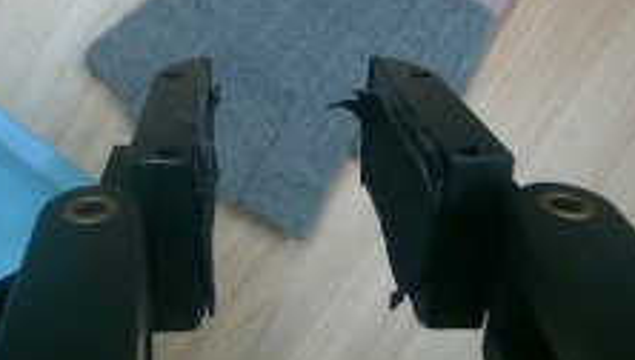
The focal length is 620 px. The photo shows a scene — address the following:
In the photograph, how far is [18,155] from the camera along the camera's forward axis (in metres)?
0.112

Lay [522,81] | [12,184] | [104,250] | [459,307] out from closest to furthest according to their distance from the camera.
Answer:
[104,250]
[459,307]
[12,184]
[522,81]

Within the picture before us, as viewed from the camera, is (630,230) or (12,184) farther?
(12,184)

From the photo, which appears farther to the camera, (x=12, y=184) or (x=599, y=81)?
(x=599, y=81)

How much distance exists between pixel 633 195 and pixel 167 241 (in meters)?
0.199

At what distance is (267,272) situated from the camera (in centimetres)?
20.1

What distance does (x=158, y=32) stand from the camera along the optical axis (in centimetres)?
19.8

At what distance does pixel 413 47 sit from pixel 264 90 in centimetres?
5.3

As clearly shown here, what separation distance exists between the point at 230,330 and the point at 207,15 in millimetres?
102

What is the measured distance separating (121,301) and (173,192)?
2.2 centimetres

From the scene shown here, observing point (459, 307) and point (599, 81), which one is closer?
point (459, 307)

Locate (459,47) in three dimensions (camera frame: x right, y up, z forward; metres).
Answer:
(0.048, 0.046, 0.215)

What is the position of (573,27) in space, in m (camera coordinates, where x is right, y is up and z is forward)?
(0.094, 0.057, 0.237)

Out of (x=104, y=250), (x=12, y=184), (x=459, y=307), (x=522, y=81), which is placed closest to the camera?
(x=104, y=250)

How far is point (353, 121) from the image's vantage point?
206 mm

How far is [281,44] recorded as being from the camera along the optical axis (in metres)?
0.203

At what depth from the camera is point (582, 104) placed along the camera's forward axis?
0.765 ft

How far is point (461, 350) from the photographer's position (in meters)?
0.211

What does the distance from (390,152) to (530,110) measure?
14.5cm

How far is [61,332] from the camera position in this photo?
56mm

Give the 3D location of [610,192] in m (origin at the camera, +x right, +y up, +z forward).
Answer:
(0.102, -0.004, 0.231)

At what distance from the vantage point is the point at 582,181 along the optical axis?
0.752 feet
